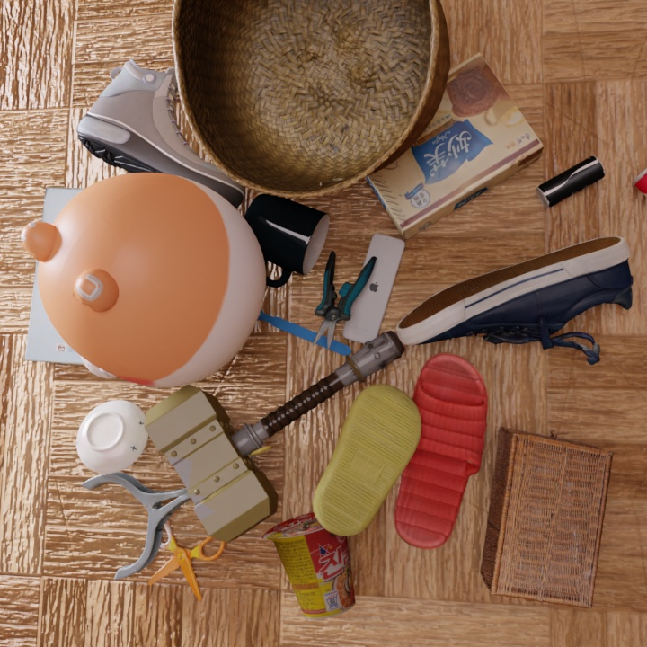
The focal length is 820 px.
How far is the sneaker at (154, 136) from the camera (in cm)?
113.0
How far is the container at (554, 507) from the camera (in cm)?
96.6
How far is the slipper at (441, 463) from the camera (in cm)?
102.2
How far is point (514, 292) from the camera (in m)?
0.954
